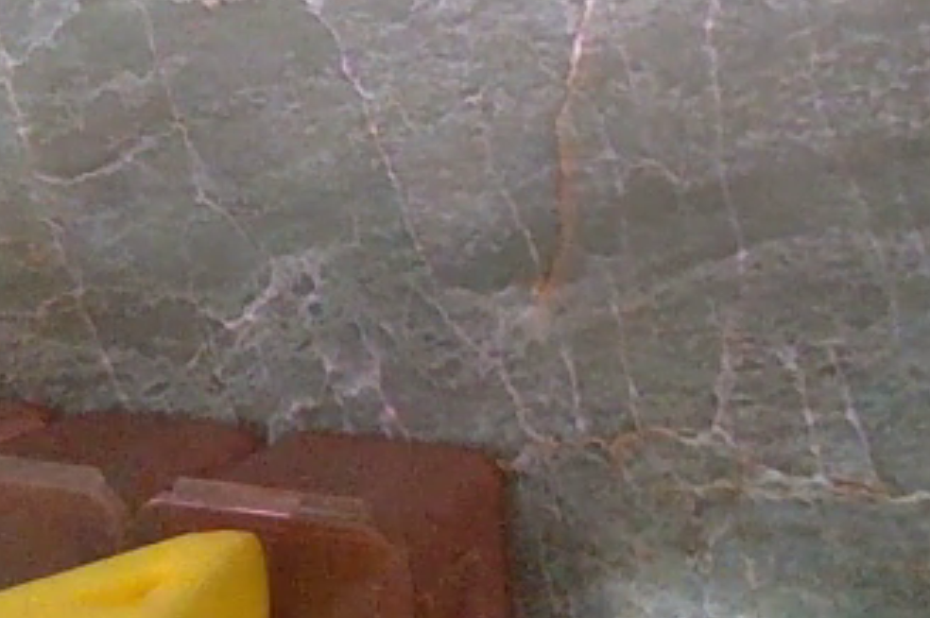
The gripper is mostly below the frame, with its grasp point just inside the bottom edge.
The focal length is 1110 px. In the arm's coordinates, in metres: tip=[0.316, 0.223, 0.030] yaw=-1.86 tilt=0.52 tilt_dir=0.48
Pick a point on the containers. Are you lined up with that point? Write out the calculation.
Containers: pixel (395, 608)
Going straight down, the gripper lands at: (674, 529)
Gap right in the image ≈ -0.017 m
Gap up in the image ≈ 0.000 m
Image right, in the arm's axes = (cos(yaw), sin(yaw)) = (cos(-1.86), sin(-1.86)) = (-0.285, -0.958)
Image up, in the arm's axes = (-sin(yaw), cos(yaw)) = (0.958, -0.285)
Move = gap right * image right + gap up * image up = -0.017 * (-0.285, -0.958) + 0.000 * (0.958, -0.285) = (0.005, 0.016) m
New position = tip + move = (0.316, 0.223) + (0.005, 0.016) = (0.321, 0.239) m
Distance to move = sqrt(0.005^2 + 0.016^2) = 0.017 m
Lined up (within 0.02 m)? 0.017 < 0.02, so yes
